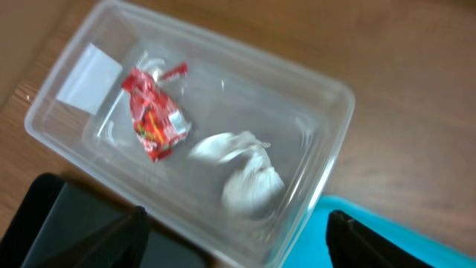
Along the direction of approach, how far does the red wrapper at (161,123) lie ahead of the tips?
22.7 cm

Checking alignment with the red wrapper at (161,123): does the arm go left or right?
Left

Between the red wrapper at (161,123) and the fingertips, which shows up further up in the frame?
The red wrapper at (161,123)

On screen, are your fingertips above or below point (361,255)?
Above

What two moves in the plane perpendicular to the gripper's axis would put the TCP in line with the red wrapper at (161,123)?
Left 10.4 cm, then down 5.8 cm

